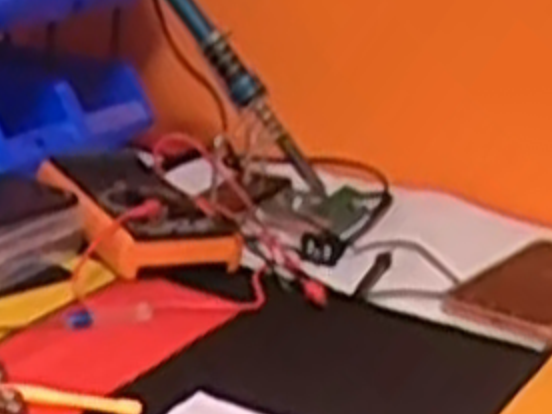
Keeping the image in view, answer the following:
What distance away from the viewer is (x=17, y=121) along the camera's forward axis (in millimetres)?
1026

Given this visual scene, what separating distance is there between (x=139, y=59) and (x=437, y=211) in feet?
0.903

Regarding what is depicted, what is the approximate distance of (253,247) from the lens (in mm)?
961

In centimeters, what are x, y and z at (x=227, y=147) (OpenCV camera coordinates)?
(-3.8, -4.7, 110.0)

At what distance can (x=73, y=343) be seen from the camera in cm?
80.0

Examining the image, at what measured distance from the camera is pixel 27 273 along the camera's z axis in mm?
894

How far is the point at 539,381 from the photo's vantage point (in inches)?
35.51

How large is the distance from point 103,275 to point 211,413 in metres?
0.203

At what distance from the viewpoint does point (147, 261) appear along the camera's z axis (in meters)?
0.893

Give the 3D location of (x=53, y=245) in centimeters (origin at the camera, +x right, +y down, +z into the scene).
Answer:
(-14.8, 2.5, 92.8)

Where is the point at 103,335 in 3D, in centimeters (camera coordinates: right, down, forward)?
(-10.0, 7.4, 81.1)

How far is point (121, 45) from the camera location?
1.159 metres

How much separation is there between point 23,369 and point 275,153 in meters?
0.360

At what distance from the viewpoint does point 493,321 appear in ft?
2.884

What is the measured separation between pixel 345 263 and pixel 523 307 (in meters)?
0.140

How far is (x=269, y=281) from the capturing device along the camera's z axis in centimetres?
91.5
